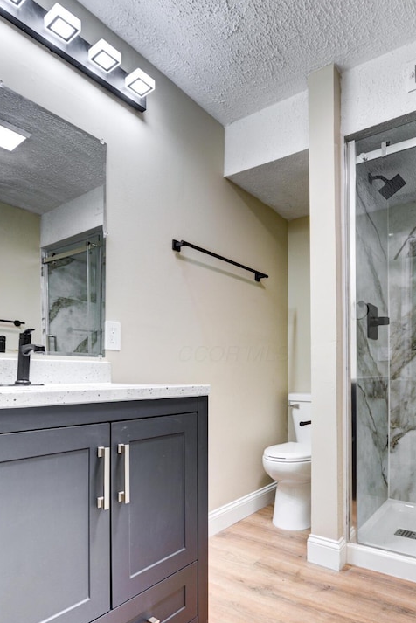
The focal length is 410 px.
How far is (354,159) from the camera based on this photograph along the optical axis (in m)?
2.15

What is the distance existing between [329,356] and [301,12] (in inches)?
59.2

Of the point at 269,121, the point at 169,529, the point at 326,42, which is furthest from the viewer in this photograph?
the point at 269,121

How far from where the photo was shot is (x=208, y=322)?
7.87 feet

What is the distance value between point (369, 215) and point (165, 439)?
179 cm

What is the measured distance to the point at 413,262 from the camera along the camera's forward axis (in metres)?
2.66

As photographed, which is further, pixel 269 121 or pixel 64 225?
pixel 269 121

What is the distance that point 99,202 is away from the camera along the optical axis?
1.85m

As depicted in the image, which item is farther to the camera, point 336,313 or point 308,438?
point 308,438

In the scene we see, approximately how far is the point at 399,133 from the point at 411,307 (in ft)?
3.53

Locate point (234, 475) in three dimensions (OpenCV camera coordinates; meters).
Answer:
(0.17, 1.03, 2.47)

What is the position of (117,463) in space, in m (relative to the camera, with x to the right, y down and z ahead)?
(-0.24, 0.41, 1.09)

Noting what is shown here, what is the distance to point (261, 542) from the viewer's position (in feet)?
6.97

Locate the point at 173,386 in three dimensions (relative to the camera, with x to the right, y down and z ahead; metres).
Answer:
(-0.11, 0.24, 1.28)

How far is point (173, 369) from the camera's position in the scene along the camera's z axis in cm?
214

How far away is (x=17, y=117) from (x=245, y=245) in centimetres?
149

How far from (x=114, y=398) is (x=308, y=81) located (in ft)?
6.43

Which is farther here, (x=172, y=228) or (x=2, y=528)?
(x=172, y=228)

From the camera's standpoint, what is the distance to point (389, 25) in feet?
6.24

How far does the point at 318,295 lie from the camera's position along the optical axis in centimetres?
206

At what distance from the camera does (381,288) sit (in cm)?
249

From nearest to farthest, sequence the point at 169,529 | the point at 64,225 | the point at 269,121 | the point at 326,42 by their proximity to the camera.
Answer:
the point at 169,529, the point at 64,225, the point at 326,42, the point at 269,121

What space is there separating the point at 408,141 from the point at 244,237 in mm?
1071
